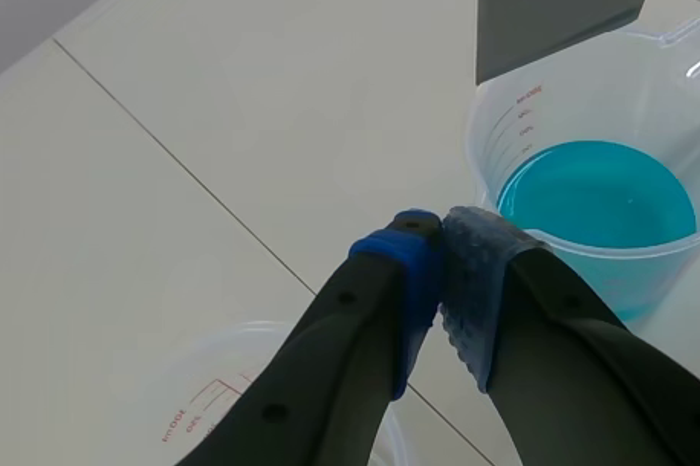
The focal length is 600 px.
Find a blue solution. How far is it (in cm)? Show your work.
Location: (593, 194)
Opposite edges: (500, 194), (687, 194)
Span in the image = 687 - 500 = 187 px
Real span ≈ 7.4 cm
Depth = focal length × real span / span in the image = 600 × 7.4 / 187 = 23.7 cm
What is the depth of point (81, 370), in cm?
29.2
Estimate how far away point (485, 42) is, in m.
0.173
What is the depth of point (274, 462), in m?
0.062
